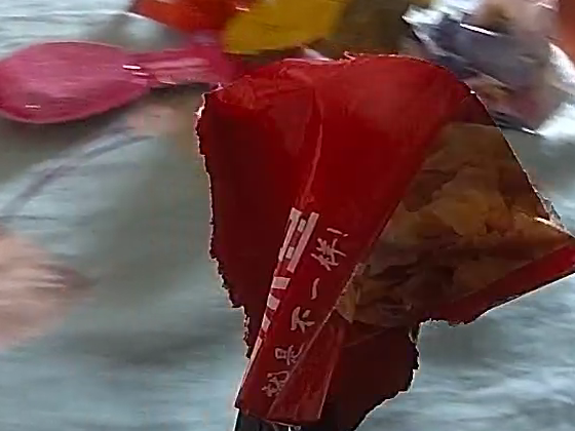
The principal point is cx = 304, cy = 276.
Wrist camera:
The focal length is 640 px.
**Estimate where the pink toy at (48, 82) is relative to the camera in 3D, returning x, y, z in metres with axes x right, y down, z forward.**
(-0.074, -0.059, 0.190)

